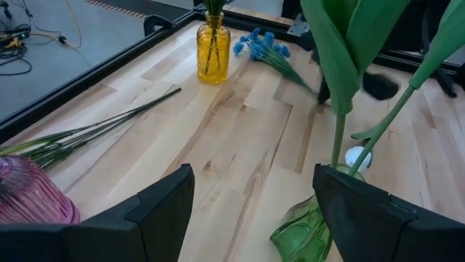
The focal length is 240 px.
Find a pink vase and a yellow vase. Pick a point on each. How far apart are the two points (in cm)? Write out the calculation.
Pink vase: pixel (34, 203), depth ~ 20.7 cm
Yellow vase: pixel (213, 35), depth ~ 42.6 cm
Difference across the image ~ 27.8 cm
Depth difference = 42.6 - 20.7 = 21.9 cm
Total distance = sqrt(difference across the image**2 + depth difference**2) = sqrt(27.8**2 + 21.9**2) = 35.4 cm
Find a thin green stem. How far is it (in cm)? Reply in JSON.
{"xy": [401, 101], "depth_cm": 16.8}
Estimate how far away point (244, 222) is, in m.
0.28
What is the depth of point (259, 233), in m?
0.27
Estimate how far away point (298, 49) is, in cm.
62.9
